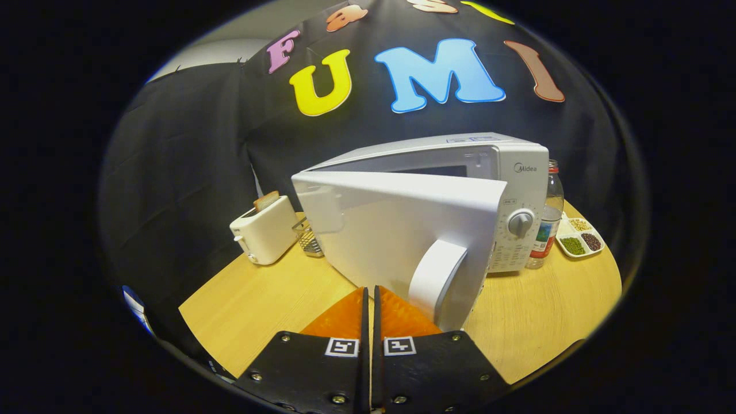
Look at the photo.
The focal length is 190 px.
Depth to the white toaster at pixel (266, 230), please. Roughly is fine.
around 48 centimetres

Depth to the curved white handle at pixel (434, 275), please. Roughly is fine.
around 10 centimetres

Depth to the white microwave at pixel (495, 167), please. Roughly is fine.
around 17 centimetres

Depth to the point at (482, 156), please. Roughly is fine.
around 20 centimetres

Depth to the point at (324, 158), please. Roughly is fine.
around 70 centimetres

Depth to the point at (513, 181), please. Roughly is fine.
around 17 centimetres

